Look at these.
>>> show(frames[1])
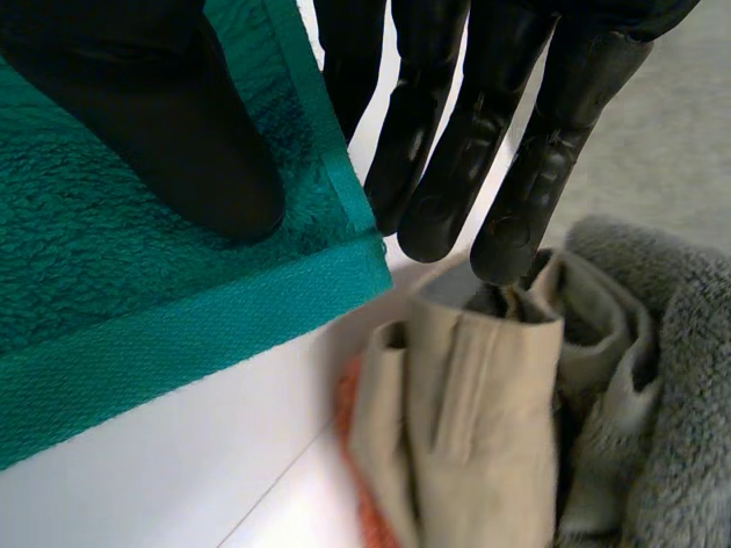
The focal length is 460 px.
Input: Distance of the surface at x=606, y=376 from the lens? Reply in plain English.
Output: About 7.0 in.
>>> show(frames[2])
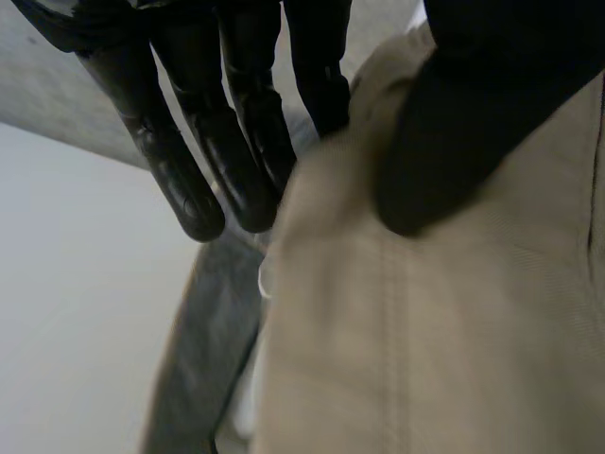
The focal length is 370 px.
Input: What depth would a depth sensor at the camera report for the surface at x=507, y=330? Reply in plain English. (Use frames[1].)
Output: Roughly 6.6 in from the viewpoint.
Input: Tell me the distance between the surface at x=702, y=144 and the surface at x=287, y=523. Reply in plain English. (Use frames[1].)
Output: I'd say 20.4 in.
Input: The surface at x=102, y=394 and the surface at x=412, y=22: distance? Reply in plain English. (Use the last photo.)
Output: I get 26.6 in.
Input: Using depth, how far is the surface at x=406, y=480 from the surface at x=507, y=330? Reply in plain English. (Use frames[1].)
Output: Looks like 3.3 in.
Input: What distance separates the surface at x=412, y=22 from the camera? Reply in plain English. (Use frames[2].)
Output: Around 20.9 in.
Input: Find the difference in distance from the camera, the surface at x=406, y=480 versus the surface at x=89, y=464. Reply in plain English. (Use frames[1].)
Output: The surface at x=406, y=480 is farther by 2.0 in.
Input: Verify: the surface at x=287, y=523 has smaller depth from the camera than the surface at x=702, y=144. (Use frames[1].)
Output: Yes
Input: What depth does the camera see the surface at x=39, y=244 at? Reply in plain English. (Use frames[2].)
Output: I'd estimate 20.0 in.
